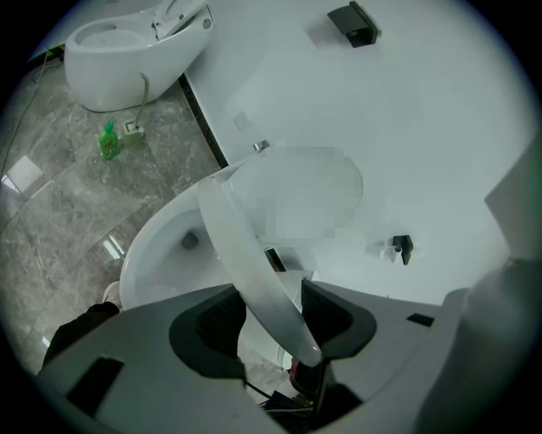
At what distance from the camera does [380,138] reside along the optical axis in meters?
0.405

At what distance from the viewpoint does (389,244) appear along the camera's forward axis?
2.029ft

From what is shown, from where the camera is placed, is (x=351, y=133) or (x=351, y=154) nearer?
(x=351, y=133)

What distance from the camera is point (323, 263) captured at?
0.985m

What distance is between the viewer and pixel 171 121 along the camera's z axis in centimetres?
58.9

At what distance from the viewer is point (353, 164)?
0.306 metres

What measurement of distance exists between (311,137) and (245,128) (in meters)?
0.385

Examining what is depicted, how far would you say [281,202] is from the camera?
0.423m

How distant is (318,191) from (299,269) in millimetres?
982

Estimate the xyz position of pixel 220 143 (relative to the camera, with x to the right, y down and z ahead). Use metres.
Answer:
(-0.359, -0.518, 0.773)

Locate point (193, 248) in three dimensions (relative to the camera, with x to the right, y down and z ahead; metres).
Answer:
(-0.379, 0.143, 0.548)

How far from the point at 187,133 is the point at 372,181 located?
115.6 centimetres

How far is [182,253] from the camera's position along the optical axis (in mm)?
501

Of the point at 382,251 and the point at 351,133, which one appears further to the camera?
the point at 382,251

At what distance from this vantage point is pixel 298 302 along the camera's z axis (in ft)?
2.319

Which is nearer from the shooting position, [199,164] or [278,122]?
[278,122]

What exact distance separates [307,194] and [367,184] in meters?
0.406

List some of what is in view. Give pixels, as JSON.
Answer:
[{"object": "seat", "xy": [255, 264]}, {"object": "bowl", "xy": [157, 254]}]
